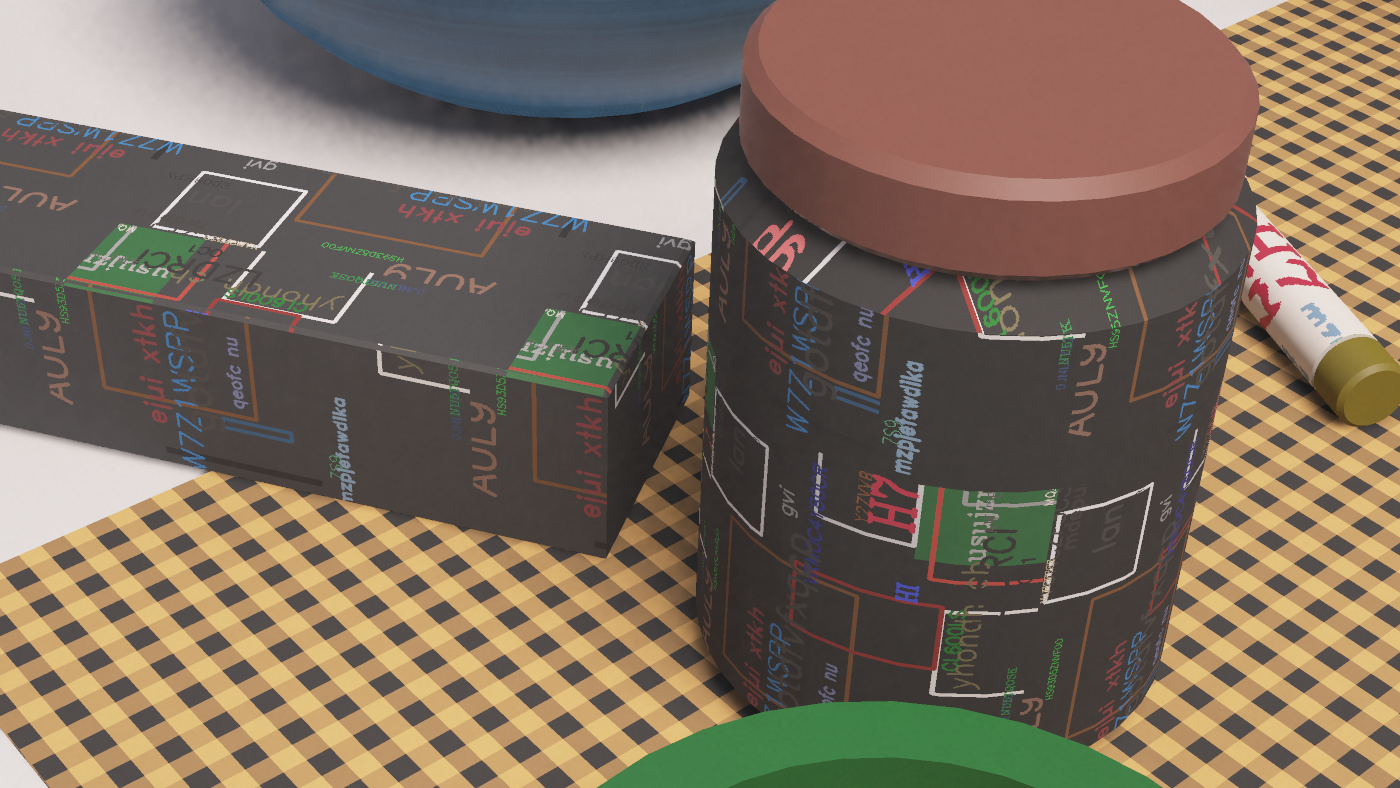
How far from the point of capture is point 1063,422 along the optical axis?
28.3 centimetres

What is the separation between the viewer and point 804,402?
29.2cm

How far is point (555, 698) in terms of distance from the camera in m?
0.340

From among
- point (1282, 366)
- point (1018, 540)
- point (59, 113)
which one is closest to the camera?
point (1018, 540)

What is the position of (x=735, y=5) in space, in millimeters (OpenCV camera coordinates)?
(7, -77, 430)

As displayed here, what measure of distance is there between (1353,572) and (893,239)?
0.461 feet

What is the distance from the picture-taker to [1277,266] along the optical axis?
0.422 meters

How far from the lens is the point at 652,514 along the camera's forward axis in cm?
37.7

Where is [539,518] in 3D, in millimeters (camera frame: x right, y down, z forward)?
(-27, 21, 365)

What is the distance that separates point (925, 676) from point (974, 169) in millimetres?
80

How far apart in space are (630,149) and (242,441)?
0.451ft

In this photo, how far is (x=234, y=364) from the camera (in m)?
0.365

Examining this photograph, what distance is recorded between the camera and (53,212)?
0.382 meters

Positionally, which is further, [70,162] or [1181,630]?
[70,162]

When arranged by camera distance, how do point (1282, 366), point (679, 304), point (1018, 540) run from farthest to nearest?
point (1282, 366), point (679, 304), point (1018, 540)

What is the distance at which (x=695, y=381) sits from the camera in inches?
16.09

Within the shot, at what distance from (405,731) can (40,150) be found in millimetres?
140

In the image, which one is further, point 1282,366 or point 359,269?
point 1282,366

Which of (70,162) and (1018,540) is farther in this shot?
(70,162)

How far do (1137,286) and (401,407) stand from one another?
13.5 cm

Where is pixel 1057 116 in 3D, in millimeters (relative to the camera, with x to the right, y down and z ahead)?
(46, -36, 278)

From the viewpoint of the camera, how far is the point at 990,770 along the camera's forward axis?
0.265 m

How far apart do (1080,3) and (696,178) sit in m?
0.174
